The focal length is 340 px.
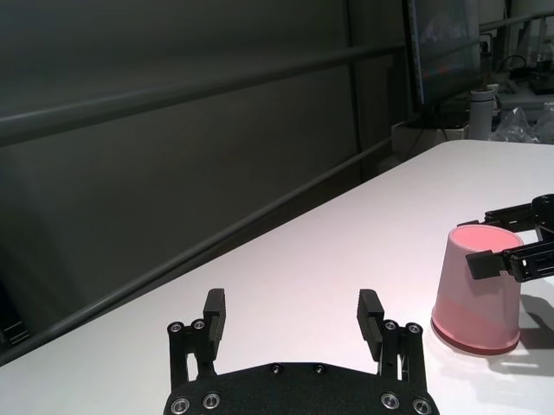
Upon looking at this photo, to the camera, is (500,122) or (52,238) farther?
(500,122)

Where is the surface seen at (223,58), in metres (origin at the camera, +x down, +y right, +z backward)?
(-0.435, -0.147, -0.988)

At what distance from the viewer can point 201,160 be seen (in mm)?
972

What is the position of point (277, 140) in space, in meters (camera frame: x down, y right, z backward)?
(-0.232, 0.011, -1.186)

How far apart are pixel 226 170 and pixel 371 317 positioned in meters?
0.925

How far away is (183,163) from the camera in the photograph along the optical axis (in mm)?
934

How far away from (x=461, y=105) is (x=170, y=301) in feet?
4.422

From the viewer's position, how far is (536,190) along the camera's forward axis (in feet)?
1.690

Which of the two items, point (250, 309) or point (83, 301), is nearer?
point (250, 309)

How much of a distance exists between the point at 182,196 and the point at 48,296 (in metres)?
0.391

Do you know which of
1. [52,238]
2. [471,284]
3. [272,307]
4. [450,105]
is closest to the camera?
[471,284]

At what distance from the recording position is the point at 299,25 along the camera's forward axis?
118.1 centimetres

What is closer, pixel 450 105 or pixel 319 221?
pixel 319 221

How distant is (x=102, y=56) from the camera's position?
75.3 cm

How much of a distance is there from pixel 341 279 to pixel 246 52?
0.874 meters

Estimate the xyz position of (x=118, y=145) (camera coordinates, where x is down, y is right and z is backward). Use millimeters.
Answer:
(-145, -370, -800)

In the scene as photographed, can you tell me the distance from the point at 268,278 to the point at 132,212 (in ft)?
1.836

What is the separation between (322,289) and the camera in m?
0.387

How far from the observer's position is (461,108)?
131.5 centimetres

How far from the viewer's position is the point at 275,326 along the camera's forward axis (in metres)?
0.345

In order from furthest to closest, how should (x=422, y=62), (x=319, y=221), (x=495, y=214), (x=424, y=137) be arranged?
(x=424, y=137) > (x=422, y=62) > (x=319, y=221) > (x=495, y=214)

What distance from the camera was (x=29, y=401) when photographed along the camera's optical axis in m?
0.307

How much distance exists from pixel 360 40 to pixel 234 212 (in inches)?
37.90
